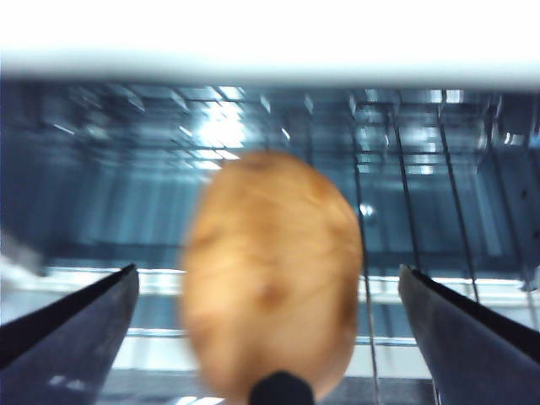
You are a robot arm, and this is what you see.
sideways + vertical offset from gripper axis to the orange-brown potato @ (272, 263)
Measure in inches.
left: 0.0 inches, up: 0.6 inches
Let me know the depth of the orange-brown potato @ (272, 263).
A. 7.7 inches
B. 4.4 inches
C. 2.5 inches
D. 1.4 inches
B.
